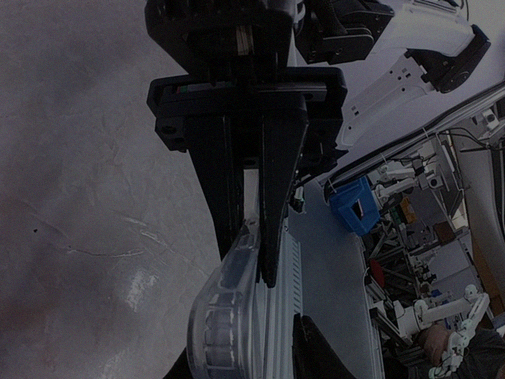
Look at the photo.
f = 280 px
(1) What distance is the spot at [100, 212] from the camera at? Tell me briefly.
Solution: It's 213 mm away.
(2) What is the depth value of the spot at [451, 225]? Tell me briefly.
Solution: 3178 mm.
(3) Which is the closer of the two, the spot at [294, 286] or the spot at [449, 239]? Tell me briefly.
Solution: It's the spot at [294, 286].
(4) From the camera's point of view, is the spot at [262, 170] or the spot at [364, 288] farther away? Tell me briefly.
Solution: I think the spot at [364, 288].
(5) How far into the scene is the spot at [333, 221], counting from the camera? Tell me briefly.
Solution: That's 762 mm.
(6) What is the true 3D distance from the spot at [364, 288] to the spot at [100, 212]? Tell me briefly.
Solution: That's roughly 755 mm.
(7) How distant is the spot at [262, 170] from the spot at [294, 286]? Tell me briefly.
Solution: approx 348 mm
